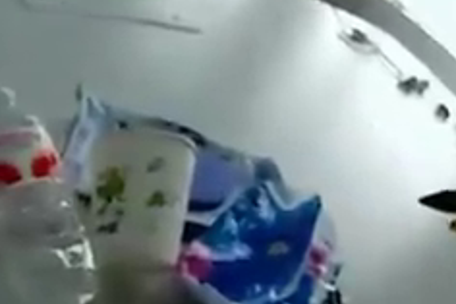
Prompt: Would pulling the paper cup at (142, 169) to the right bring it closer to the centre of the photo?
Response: Yes

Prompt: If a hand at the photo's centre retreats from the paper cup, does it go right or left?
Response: Right

